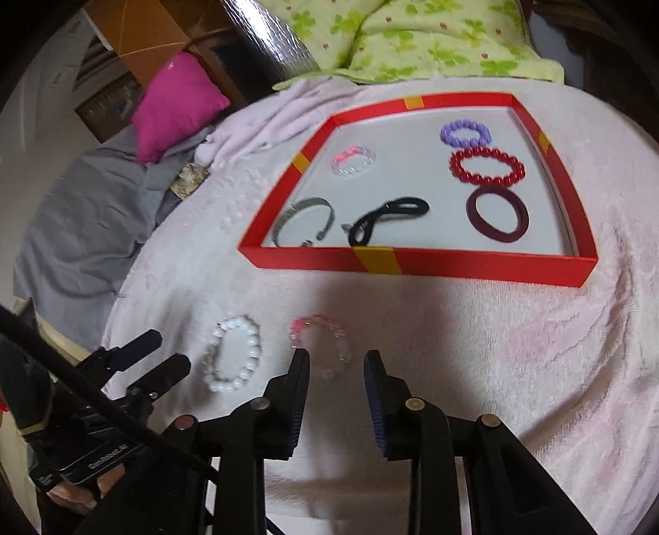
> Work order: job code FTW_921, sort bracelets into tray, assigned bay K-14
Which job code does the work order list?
FTW_921
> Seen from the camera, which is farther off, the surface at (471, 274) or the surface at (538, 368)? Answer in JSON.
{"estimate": "surface at (471, 274)"}
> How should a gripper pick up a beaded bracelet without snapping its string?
Pinch gently, lift without stretching
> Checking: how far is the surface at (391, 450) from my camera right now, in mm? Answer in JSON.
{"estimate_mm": 67}
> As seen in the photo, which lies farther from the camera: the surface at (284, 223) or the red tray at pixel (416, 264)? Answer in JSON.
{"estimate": "surface at (284, 223)"}
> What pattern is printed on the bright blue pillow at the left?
The pillow at the left is bright pink, not blue, and it looks plain.
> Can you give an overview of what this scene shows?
Black gripper jaws face a bed or similar surface covered with a pale pink and white cloth. A red-edged tray with a white base holds several bracelets and bands, and two more beaded bracelets lie on the cloth in front of it. Pillows and grey fabric can be seen in the background.
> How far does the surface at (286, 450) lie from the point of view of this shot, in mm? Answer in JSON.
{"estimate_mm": 67}
